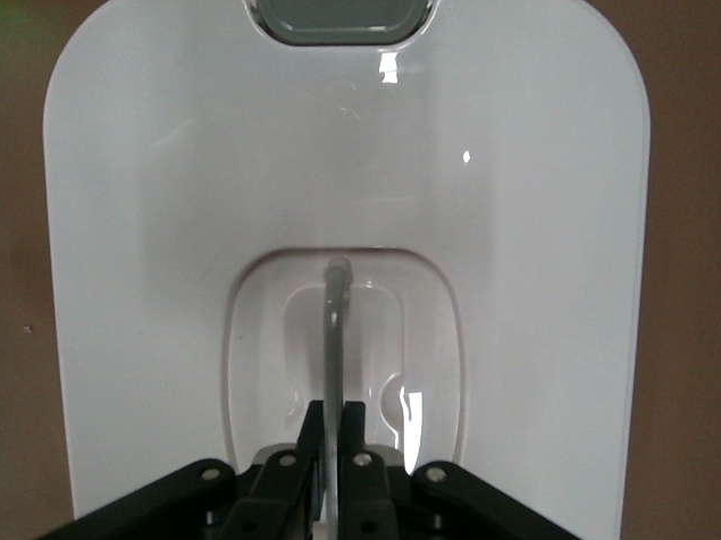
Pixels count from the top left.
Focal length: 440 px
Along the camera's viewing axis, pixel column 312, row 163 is 0.162 meters out.
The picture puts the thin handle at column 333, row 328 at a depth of 0.159 meters.
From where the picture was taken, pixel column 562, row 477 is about 0.173 meters away.
